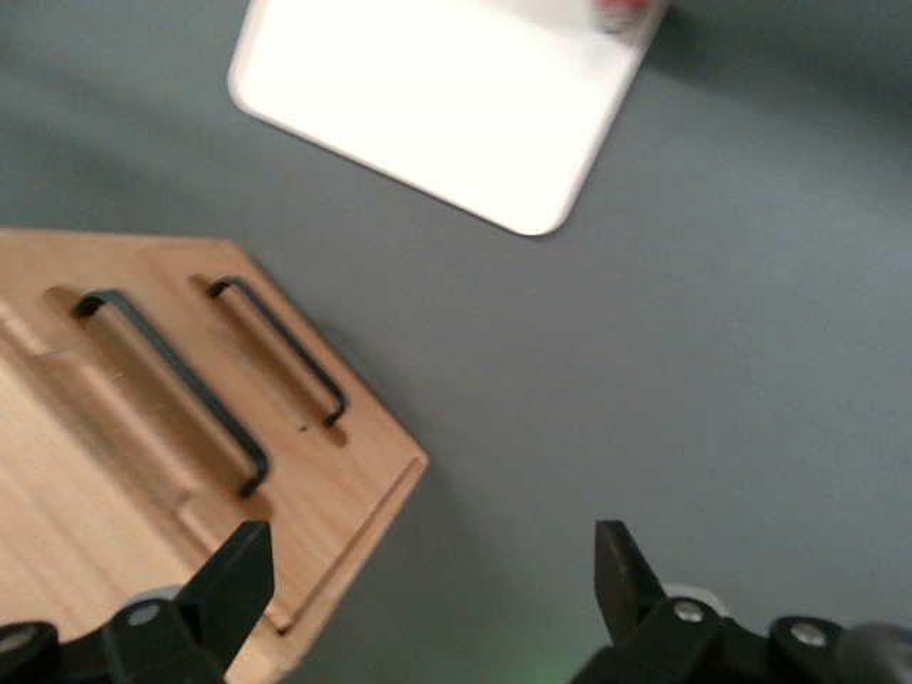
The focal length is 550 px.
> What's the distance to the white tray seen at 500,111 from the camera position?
Close to 55.0 cm.
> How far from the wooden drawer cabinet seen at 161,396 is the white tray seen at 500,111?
approx 40.4 cm
